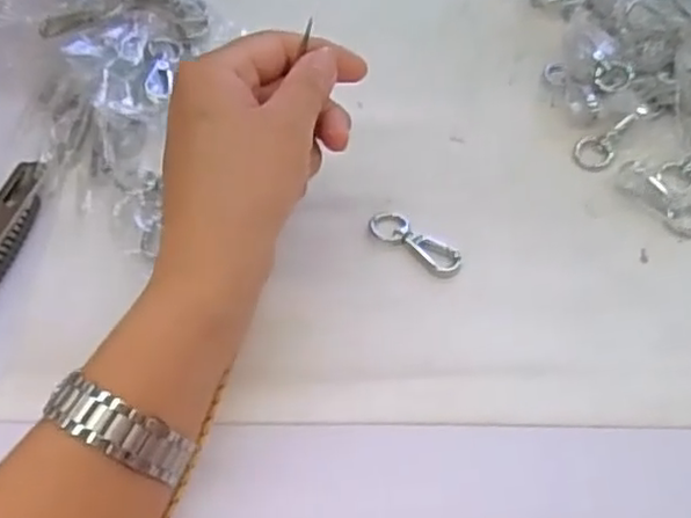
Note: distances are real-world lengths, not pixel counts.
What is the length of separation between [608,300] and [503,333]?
2.37 inches

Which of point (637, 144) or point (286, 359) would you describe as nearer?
point (286, 359)

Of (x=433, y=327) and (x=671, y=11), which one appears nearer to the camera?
(x=433, y=327)

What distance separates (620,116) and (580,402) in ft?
0.595

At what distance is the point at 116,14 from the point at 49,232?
0.562 feet

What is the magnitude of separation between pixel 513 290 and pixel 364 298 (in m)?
0.081

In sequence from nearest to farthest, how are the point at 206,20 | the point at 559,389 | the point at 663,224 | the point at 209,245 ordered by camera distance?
the point at 209,245 → the point at 559,389 → the point at 663,224 → the point at 206,20

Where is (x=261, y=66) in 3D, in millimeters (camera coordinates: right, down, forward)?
(-41, -95, 388)

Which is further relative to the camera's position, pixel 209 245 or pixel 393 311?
pixel 393 311

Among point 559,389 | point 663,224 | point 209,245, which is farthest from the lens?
point 663,224

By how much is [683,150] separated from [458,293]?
168 mm

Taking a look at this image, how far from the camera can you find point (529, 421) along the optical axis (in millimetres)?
388

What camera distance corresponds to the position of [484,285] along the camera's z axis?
0.419m

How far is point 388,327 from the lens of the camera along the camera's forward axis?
41.4cm

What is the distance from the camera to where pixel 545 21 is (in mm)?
527

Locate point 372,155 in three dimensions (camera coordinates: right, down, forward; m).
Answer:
(0.017, -0.062, 0.471)

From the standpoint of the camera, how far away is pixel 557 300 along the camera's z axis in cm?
41.1

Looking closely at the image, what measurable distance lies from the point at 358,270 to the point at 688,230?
0.189 metres

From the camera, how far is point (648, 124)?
46.6 cm

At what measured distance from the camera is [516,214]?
0.439m

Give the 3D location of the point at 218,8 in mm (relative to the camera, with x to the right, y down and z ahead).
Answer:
(-86, -171, 542)

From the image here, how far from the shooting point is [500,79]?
504 millimetres

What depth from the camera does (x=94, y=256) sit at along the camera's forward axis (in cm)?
43.2
